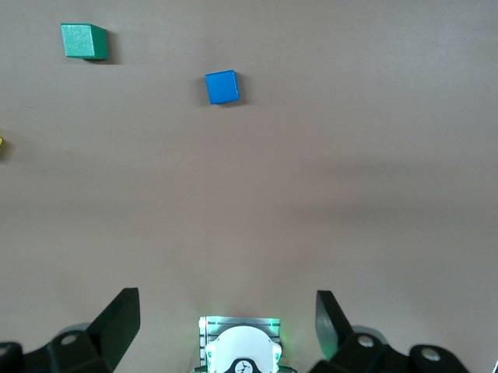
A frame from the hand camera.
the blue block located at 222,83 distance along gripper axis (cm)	36.9
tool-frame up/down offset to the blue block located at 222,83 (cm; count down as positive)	-19.5
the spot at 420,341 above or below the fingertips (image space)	below
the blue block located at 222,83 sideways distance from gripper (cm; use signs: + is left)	3.4
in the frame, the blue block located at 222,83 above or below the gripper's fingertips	above
